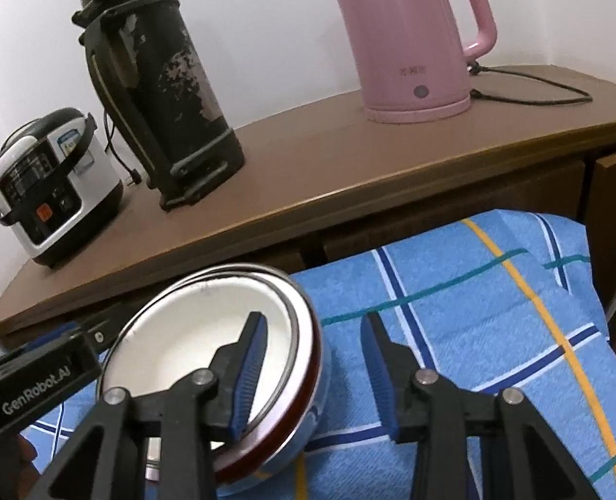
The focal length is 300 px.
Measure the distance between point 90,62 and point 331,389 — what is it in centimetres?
34.4

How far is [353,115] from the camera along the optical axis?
1.244 feet

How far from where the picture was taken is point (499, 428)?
0.056 m

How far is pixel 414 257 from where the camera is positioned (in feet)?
0.690

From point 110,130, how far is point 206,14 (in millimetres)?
317

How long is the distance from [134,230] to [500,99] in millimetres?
487

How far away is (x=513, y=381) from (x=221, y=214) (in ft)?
0.835

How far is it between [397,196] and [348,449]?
0.183 metres

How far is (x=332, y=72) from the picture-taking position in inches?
19.82

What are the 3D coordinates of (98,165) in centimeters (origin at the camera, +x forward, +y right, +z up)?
(34.8, -30.8, 12.3)

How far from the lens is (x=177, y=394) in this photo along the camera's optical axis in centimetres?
6.8

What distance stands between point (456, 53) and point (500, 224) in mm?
208

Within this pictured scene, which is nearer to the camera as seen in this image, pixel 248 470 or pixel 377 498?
pixel 248 470

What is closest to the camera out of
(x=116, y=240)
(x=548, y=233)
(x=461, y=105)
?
(x=548, y=233)

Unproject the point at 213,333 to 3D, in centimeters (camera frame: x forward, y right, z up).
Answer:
(15.9, -5.4, -4.8)

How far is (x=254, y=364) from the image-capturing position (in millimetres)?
97

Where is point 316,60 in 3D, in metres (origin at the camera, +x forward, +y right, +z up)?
(0.487, 0.015, 0.361)

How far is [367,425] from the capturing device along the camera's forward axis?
0.133m

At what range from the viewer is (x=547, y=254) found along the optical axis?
0.603 ft

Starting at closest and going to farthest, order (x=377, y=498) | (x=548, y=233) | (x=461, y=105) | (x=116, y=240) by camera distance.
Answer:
1. (x=377, y=498)
2. (x=548, y=233)
3. (x=461, y=105)
4. (x=116, y=240)

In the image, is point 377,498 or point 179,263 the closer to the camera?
point 377,498

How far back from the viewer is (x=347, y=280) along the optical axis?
214mm

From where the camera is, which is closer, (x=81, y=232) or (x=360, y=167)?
(x=360, y=167)
